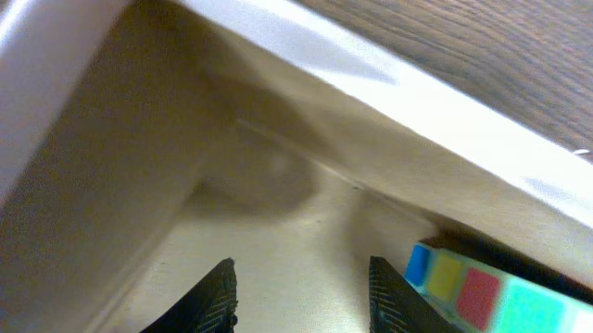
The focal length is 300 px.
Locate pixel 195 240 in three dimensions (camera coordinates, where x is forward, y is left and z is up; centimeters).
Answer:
(13.4, 4.4, -3.4)

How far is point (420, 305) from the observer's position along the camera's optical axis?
0.07m

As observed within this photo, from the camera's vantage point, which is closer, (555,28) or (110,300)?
(110,300)

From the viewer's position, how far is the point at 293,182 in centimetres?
13.8

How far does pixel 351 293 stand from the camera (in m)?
0.13

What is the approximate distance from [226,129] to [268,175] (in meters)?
0.03

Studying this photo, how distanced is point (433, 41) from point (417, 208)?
83 mm

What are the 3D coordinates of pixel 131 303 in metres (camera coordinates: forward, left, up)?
(0.131, 0.072, -0.061)

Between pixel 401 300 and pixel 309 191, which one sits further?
pixel 309 191

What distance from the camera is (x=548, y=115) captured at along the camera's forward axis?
0.14 m

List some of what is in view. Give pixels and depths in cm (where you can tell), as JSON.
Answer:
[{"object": "multicoloured cube", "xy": [463, 291]}, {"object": "bare tan floor", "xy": [277, 230], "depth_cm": 13.5}]

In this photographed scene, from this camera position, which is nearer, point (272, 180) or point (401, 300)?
point (401, 300)

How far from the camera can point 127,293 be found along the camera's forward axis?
13.0cm

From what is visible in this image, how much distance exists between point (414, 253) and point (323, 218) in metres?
0.04

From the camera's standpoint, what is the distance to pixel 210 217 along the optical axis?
13.5 cm

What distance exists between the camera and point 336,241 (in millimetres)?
135

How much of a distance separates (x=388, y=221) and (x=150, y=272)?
4.29 inches

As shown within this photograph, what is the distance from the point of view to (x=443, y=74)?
0.14 m
